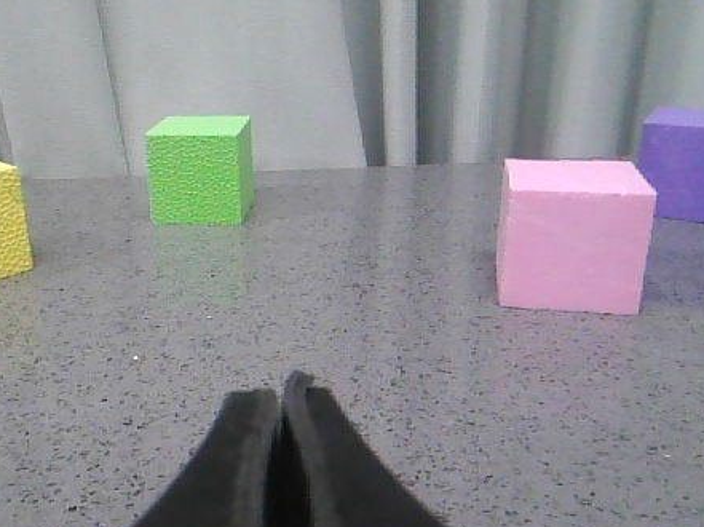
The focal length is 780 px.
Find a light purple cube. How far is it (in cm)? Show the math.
Pixel: (696, 150)
Opposite edges: (687, 220), (702, 111)
Apparent size = sqrt((702 - 687)**2 + (220 - 111)**2) = 110 px
True size ~ 7.1 cm
Depth = focal length * true size / apparent size = 780 * 7.1 / 110 = 50.3 cm
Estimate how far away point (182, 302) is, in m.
0.394
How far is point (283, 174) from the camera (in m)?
0.629
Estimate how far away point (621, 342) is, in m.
0.343
